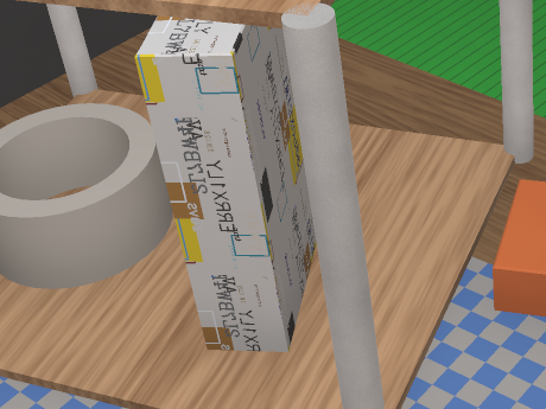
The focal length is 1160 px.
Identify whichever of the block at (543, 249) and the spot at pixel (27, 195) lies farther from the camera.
The spot at pixel (27, 195)
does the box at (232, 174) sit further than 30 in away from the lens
No
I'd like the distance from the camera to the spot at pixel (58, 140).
~26.1 in
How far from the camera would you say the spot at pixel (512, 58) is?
~24.0 in
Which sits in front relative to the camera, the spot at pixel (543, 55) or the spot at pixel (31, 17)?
The spot at pixel (31, 17)
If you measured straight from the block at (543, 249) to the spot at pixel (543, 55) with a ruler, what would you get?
~76.4 in
